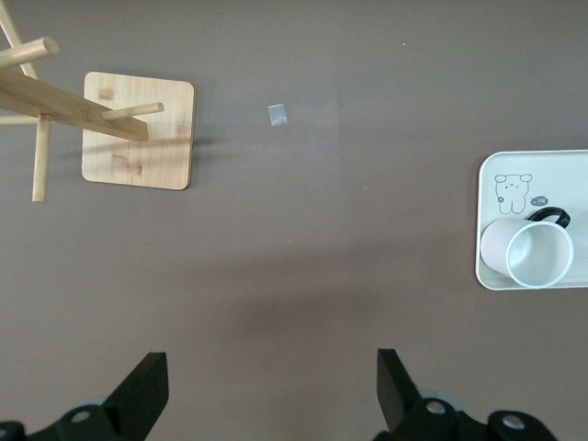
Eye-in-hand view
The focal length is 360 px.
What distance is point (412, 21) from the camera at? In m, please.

0.522

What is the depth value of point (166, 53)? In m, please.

0.521

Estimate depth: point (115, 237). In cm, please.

55.3

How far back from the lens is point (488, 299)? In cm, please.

57.7

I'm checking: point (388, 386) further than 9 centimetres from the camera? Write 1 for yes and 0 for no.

1

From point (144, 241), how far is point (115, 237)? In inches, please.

1.8

